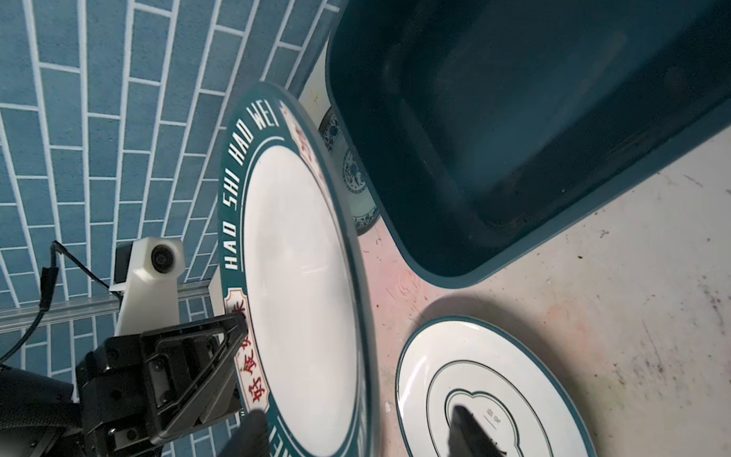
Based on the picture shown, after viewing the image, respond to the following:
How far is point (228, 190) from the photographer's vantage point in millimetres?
208

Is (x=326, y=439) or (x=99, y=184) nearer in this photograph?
(x=326, y=439)

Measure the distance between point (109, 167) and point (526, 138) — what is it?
1.867 ft

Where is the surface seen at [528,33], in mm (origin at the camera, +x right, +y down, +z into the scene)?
(116, -131, 258)

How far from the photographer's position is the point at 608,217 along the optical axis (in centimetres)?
23.2

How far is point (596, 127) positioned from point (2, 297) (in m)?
0.993

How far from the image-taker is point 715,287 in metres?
0.197

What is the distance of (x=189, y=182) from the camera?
0.621m

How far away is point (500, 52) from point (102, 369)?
340 mm

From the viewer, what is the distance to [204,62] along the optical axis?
1.463ft

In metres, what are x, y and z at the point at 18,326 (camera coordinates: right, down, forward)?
(-0.743, 0.194, 0.731)

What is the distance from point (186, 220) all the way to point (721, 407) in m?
0.763

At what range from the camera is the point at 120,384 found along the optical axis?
0.210m

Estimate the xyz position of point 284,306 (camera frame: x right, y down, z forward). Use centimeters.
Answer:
(-4.3, 3.9, 18.8)

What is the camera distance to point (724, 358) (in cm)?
19.6

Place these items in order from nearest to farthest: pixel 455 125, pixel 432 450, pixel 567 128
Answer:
pixel 567 128 < pixel 455 125 < pixel 432 450

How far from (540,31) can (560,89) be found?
43mm

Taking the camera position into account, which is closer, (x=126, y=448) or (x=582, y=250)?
(x=126, y=448)

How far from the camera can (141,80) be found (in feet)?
1.408

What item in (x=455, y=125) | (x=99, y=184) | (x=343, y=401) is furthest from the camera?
(x=99, y=184)

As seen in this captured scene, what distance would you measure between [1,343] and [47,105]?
1.978ft

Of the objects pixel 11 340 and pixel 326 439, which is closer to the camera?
pixel 326 439

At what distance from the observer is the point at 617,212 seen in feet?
0.747
